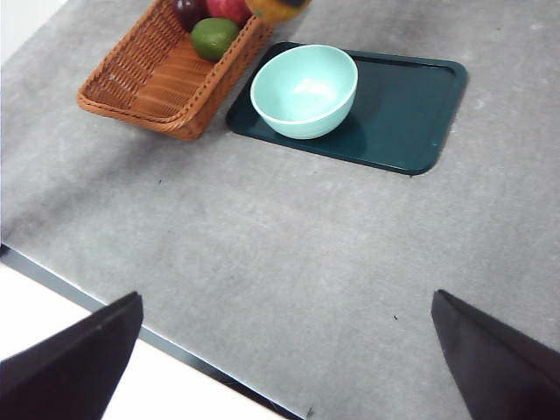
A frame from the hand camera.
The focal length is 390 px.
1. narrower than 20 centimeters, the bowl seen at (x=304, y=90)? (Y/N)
Y
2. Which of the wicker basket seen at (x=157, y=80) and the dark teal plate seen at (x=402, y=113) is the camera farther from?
the wicker basket
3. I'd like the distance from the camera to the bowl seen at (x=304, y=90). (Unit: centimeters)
49.2 centimeters
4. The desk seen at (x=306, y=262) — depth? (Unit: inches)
15.5 inches
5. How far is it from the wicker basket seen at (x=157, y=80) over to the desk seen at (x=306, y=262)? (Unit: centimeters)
37.4 centimeters
